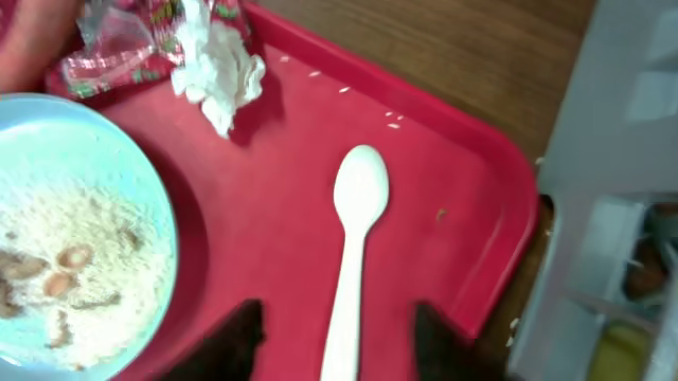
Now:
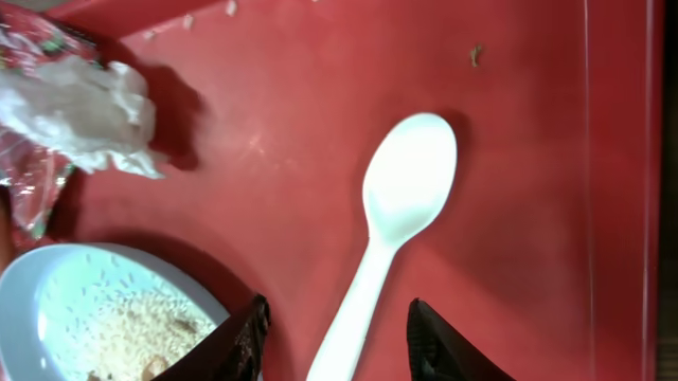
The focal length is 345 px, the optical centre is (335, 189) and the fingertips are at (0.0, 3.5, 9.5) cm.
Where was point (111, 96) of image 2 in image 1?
[245, 75]
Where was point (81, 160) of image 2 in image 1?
[188, 88]
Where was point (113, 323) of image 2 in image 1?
[67, 197]
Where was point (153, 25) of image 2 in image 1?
[290, 55]
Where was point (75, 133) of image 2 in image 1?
[216, 80]
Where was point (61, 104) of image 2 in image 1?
[216, 55]
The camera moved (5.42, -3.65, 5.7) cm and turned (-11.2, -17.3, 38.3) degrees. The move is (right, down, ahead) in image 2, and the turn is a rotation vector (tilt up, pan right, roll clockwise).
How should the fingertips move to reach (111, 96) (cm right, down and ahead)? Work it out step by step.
Match in image 1: (245, 75)
Lens distortion: small
Corrected for the turn = (245, 75) rotated by (11.2, 17.3, -38.3) degrees = (269, 59)
Shift in x = 269 - 111 = 158 px
Pixels from centre = 269 - 335 = -66 px
Depth = (focal length · move right - pixels from centre · move ahead) / shift = (345 · 5.42 - (-66) · 5.7) / 158 = (1869.9 - (-376.2)) / 158 = 2246.1 / 158 = 14.2 cm
Right of the camera = (x - centre x) · depth / focal length = (111 - 335) · 14.2 / 345 = -9.2 cm
Down from the camera = (y - centre y) · depth / focal length = (96 - 189) · 14.2 / 345 = -3.8 cm
Offset = (right, down, depth) - fingertips = (-9.2, -3.8, 14.2) - (0.0, 3.5, 9.5) = (-9.2, -7.3, 4.7) cm
Would the fingertips close on that exact spot? no
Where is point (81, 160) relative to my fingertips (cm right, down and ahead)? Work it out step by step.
Match in image 1: (188, 88)
Lens distortion: small
Corrected for the turn = (188, 88) rotated by (11.2, 17.3, -38.3) degrees = (240, 107)
Shift in x = 240 - 81 = 159 px
Pixels from centre = 240 - 335 = -95 px
Depth = (focal length · move right - pixels from centre · move ahead) / shift = (345 · 5.42 - (-95) · 5.7) / 159 = (1869.9 - (-541.5)) / 159 = 2411.4 / 159 = 15.2 cm
Right of the camera ≈ -11.4 cm
Down from the camera ≈ -1.3 cm
Offset = (right, down, depth) - fingertips = (-11.4, -1.3, 15.2) - (0.0, 3.5, 9.5) = (-11.4, -4.8, 5.7) cm
Would the fingertips close on that exact spot? no
